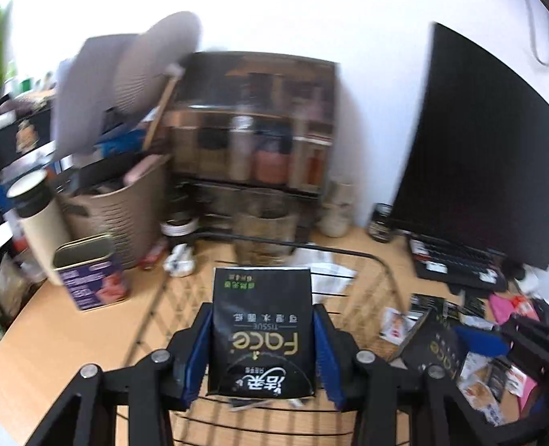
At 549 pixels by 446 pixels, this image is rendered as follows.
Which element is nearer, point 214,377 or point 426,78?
point 214,377

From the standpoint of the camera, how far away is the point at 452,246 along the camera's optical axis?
1.509 ft

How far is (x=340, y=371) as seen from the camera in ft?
0.225

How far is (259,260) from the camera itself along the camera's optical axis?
0.324 m

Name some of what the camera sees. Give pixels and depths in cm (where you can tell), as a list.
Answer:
- beige slatted bin [118, 208]: 27.7 cm
- monitor [485, 144]
- black wire basket [380, 264]
- purple tin [90, 272]: 23.7 cm
- white tumbler [42, 220]
- glass jar [263, 228]

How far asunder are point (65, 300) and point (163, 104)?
345mm

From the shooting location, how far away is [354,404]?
60 millimetres

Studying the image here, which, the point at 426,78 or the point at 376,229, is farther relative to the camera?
the point at 376,229

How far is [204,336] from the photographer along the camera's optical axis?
0.285 ft

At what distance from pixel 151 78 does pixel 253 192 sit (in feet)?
0.796

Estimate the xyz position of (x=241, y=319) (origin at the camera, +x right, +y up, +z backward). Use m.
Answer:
(-0.014, -0.041, -0.100)

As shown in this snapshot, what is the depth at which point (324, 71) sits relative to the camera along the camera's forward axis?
323mm

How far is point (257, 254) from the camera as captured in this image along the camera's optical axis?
316mm

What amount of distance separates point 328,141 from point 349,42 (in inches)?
9.05

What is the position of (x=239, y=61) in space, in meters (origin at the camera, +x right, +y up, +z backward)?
(-0.049, 0.250, -0.320)

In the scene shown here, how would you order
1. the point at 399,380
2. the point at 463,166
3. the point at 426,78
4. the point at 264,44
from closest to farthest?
1. the point at 399,380
2. the point at 426,78
3. the point at 463,166
4. the point at 264,44

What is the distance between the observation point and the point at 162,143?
1.139ft

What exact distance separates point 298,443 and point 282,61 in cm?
49.1
